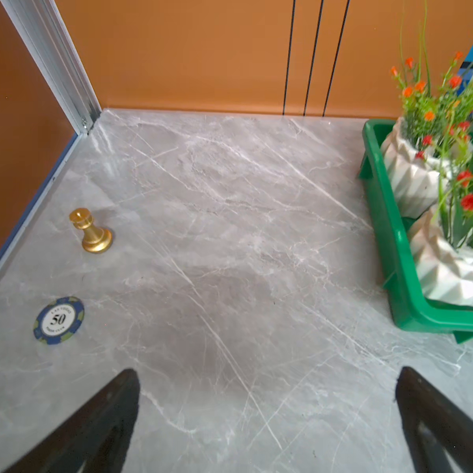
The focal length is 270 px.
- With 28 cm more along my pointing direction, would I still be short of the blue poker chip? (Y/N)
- N
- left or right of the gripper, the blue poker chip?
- left
